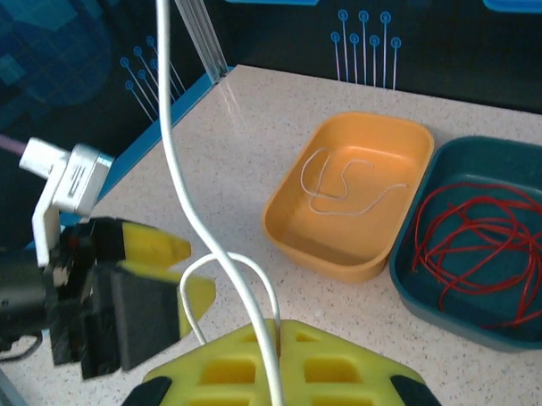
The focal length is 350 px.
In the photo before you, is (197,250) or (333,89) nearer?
(197,250)

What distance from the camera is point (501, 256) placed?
15.60 inches

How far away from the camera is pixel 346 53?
62.8 cm

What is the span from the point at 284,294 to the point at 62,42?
1.775 feet

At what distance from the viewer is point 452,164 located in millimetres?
459

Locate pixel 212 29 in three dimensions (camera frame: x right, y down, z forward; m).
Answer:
(-0.128, -0.385, 0.776)

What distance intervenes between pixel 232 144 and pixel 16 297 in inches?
18.54

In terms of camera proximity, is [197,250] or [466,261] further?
[197,250]

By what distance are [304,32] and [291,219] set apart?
0.373 metres

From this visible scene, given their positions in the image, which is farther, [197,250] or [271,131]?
[271,131]

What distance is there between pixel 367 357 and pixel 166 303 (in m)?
0.155

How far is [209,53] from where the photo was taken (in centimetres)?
80.9

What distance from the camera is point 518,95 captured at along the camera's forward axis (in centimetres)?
51.3

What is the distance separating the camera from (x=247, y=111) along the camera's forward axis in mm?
690

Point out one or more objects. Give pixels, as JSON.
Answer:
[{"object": "plastic-coated cable", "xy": [180, 197]}]

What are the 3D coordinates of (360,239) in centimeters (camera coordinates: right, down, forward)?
(11.7, 4.8, 45.6)

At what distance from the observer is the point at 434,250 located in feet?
1.342

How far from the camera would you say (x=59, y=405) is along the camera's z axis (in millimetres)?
423
